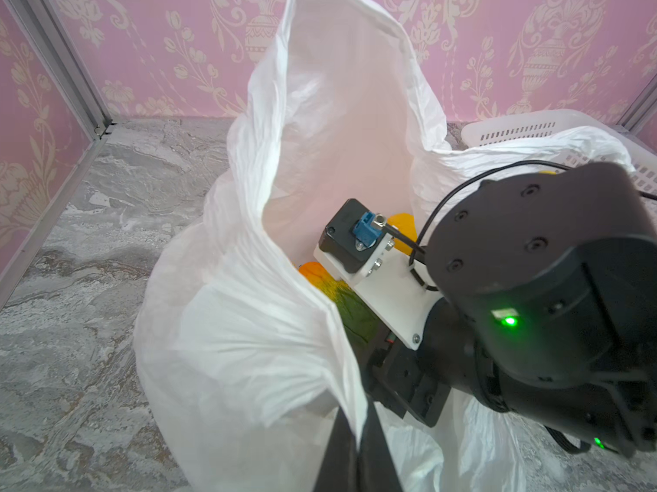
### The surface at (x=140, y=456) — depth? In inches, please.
10.2

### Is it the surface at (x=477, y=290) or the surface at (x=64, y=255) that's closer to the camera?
surface at (x=477, y=290)

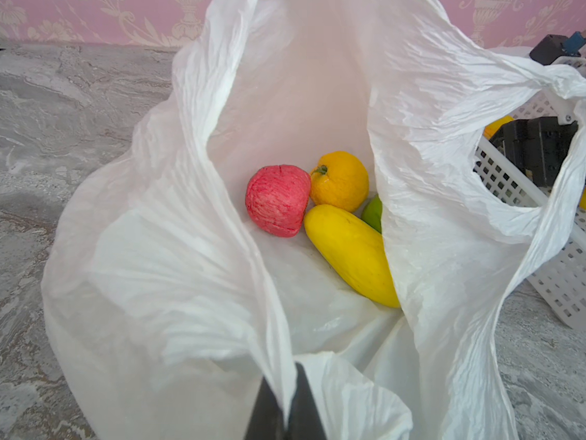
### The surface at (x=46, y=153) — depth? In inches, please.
15.7

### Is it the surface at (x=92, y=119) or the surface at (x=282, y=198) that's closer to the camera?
surface at (x=282, y=198)

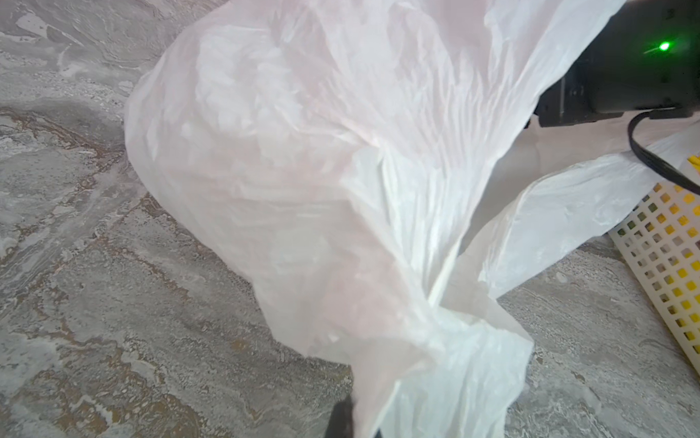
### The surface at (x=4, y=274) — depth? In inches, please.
8.3

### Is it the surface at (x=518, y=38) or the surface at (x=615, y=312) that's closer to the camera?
surface at (x=518, y=38)

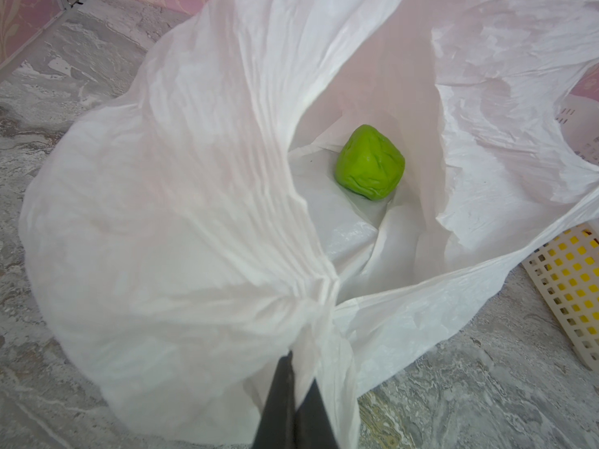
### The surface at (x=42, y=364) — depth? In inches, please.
7.3

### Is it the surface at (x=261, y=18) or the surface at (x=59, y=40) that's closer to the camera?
surface at (x=261, y=18)

